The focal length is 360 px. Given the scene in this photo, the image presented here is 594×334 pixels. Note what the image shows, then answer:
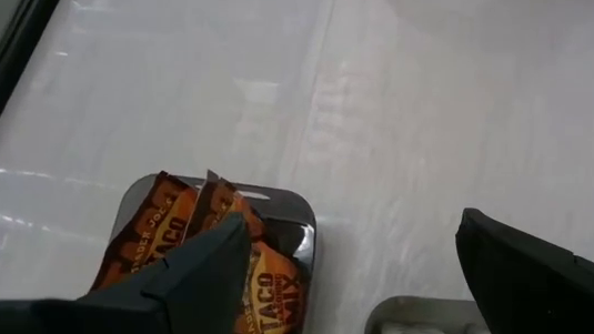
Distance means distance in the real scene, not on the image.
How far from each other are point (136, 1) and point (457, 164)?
0.40 meters

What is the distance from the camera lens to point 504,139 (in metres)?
0.30

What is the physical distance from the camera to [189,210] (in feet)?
0.77

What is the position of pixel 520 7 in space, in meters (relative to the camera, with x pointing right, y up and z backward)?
(0.214, 0.154, -0.329)

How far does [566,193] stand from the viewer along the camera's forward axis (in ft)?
0.90

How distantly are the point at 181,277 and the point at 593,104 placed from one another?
1.187 feet

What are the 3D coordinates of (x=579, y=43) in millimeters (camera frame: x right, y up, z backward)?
(256, 112, -307)

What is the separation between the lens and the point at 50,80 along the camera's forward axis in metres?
0.42

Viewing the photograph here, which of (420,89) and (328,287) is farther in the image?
(420,89)

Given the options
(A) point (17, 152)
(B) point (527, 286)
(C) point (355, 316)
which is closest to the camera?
(B) point (527, 286)

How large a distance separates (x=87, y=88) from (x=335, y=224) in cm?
31.3

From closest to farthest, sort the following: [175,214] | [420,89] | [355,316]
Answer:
[175,214] < [355,316] < [420,89]

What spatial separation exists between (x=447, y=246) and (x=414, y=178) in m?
0.06

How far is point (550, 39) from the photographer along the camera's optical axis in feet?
1.03

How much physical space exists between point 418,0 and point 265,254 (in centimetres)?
29.3

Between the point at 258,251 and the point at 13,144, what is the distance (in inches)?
13.55

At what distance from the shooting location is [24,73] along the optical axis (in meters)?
0.43

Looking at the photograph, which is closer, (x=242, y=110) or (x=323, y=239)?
(x=323, y=239)

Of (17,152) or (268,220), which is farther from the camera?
(17,152)

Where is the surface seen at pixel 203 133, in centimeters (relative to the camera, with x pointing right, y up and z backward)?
(-9.1, 3.3, -36.0)

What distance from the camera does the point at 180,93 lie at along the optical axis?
1.245ft

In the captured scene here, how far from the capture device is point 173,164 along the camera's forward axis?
35.7 cm

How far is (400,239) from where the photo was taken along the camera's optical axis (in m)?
0.29
